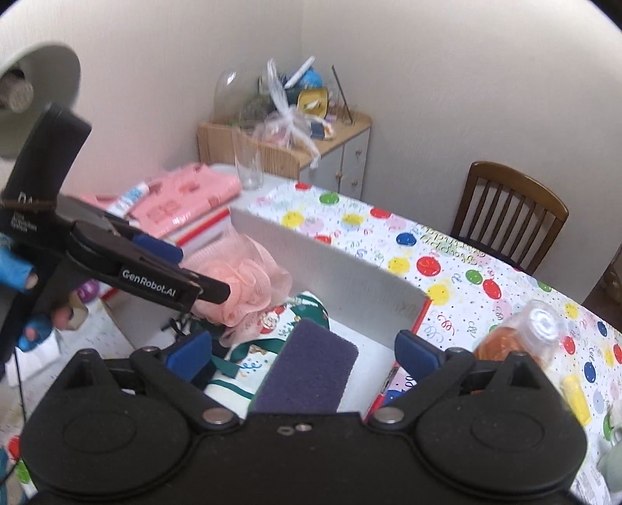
> What is the Euclidean distance between the spot at pixel x=99, y=98 and the cloth seen at x=284, y=323?
Approx. 0.632 metres.
> What's the distance to the box seen at x=331, y=264 from the camera position?
Approx. 0.333 metres.
> Not the pixel distance, the real one: how far is the box seen at x=331, y=264 from the sponge seen at x=311, y=369?
Approx. 0.128 metres.
> Find the distance between the spot at pixel x=170, y=33 and the camera.
Approx. 0.501 metres.
> Next: depth of the pouf seen at x=241, y=284 minus depth of the sponge seen at x=311, y=369.
Approx. 0.062 metres.
> depth of the cloth seen at x=284, y=323
Approx. 0.310 metres.
